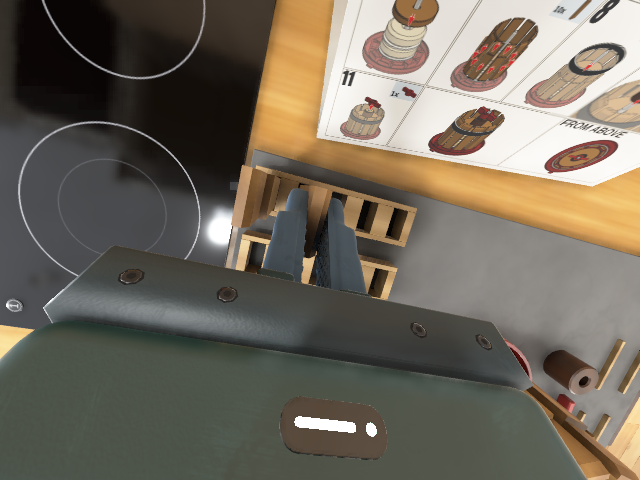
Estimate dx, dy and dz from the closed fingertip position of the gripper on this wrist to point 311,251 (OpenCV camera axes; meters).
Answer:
(0.000, 0.026, -0.025)

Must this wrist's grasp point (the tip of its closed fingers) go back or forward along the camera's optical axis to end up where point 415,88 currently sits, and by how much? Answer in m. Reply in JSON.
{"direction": "forward", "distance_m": 0.085}

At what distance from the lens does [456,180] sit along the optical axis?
1.144 feet

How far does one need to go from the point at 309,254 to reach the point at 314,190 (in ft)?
0.106

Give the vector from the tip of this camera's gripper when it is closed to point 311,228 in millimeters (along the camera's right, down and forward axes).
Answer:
(0, 14, -28)

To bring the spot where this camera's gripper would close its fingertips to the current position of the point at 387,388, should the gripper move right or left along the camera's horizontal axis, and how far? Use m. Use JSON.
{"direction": "right", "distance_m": 0.018}

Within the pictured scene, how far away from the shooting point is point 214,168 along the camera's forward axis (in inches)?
11.94

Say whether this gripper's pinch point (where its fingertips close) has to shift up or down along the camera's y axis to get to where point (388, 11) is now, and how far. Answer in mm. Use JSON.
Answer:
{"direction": "up", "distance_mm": 147}

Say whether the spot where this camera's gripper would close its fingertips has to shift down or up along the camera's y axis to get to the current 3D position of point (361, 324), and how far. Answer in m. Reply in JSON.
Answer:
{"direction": "down", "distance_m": 0.041}

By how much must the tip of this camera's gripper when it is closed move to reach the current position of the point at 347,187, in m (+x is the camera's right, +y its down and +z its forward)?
(0.040, -0.048, 0.169)

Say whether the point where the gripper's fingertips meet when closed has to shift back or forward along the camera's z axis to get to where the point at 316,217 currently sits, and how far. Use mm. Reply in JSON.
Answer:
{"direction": "back", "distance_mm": 29}

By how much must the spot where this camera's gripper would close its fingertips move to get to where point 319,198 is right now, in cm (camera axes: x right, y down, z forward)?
(0.4, 0.0, -3.1)

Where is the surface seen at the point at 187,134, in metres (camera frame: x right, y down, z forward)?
(-0.157, -0.125, 0.292)

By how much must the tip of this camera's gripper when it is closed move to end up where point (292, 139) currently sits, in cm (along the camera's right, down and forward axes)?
(-3.1, -10.7, 16.0)

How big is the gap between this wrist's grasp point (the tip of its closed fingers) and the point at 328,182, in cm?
17.4

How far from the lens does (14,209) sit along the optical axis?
288 millimetres

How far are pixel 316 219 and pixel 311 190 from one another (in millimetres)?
21

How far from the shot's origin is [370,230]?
30.6 cm

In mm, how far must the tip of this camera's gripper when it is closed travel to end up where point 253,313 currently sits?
103
